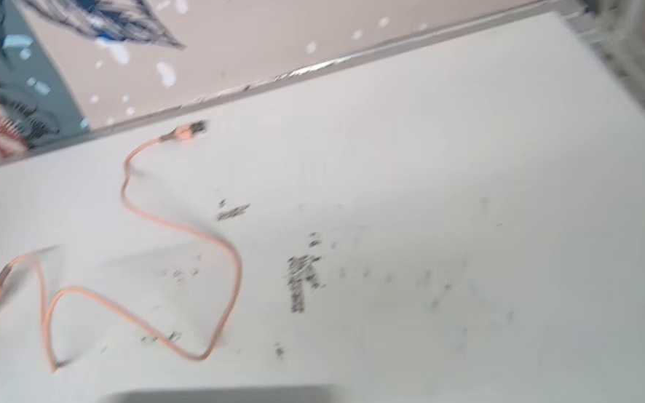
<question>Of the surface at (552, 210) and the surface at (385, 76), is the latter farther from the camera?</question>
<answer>Yep.</answer>
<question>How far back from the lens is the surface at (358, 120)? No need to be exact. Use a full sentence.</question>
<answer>The z-distance from the camera to the surface at (358, 120) is 48 centimeters.</answer>
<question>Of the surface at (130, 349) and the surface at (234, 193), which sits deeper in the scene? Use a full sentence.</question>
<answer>In terms of distance to the camera, between the surface at (130, 349) and the surface at (234, 193) the larger belongs to the surface at (234, 193).</answer>
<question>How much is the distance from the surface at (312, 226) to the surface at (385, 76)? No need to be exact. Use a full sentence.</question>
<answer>The distance separating the surface at (312, 226) and the surface at (385, 76) is roughly 18 centimeters.</answer>
